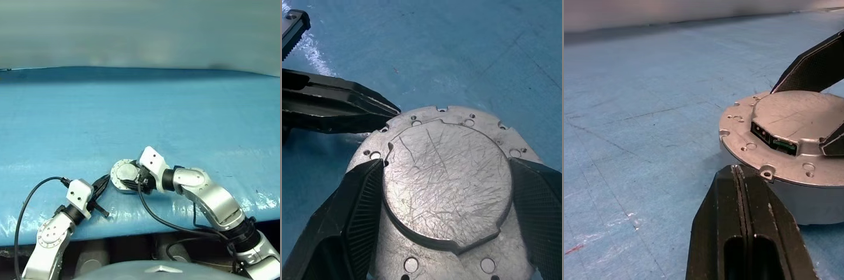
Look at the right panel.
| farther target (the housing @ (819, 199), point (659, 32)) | Point (659, 32) |
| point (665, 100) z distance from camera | 232 mm |
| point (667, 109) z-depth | 217 mm |
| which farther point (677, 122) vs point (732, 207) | Point (677, 122) |
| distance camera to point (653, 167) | 152 mm |
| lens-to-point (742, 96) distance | 240 mm |
